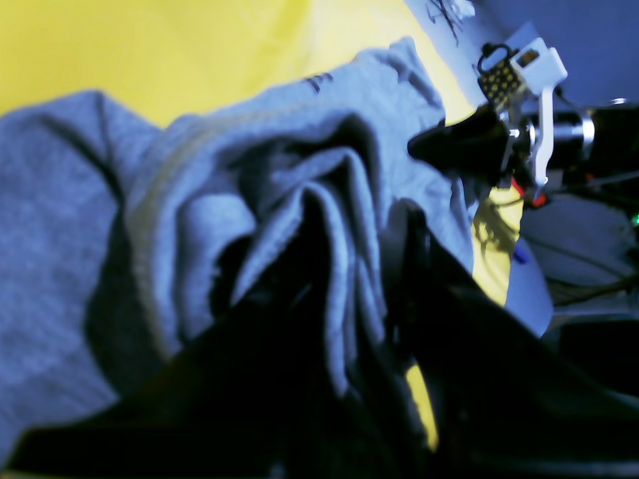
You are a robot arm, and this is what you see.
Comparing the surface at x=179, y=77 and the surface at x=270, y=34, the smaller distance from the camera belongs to the surface at x=179, y=77.
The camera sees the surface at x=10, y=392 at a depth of 4.8 inches.
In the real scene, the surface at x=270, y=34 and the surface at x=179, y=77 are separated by 4.2 inches, point to point.
